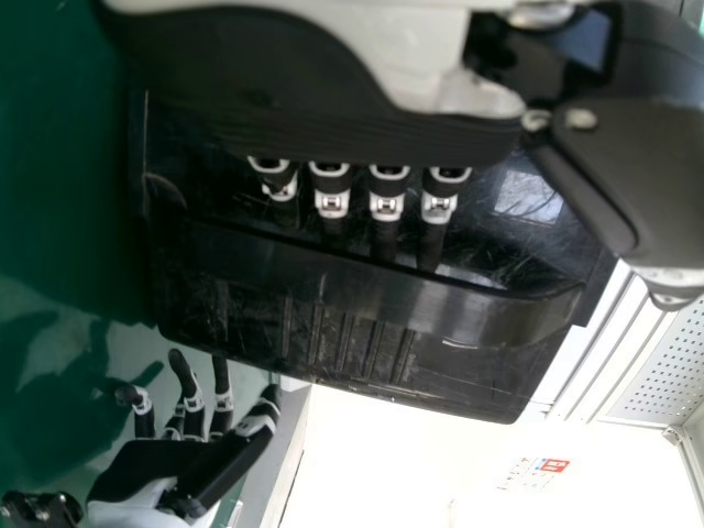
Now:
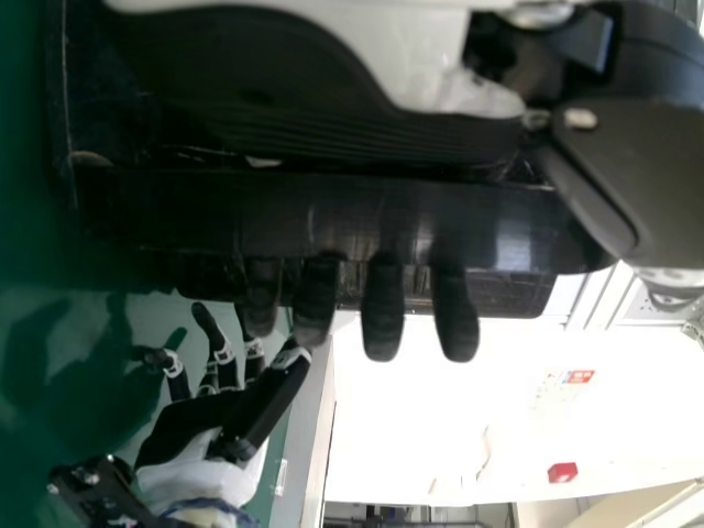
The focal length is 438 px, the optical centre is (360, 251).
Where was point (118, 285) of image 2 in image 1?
[104, 311]
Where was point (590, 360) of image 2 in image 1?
[566, 451]
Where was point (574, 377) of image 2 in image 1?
[548, 465]
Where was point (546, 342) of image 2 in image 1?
[524, 428]
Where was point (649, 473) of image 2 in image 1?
out of view
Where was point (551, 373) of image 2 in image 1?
[526, 457]
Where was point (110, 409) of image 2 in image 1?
[74, 426]
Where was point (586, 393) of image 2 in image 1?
[559, 482]
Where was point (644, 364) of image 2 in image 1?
[620, 462]
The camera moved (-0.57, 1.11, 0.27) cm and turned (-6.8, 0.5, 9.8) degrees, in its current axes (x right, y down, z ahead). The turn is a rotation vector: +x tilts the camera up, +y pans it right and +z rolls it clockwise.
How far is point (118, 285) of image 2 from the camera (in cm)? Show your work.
In image 1: (104, 311)
Lens distortion: too large to triangulate
Depth ≈ 19.6 cm
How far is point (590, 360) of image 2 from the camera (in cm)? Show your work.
In image 1: (566, 451)
Lens distortion: too large to triangulate
Depth ≈ 75.5 cm
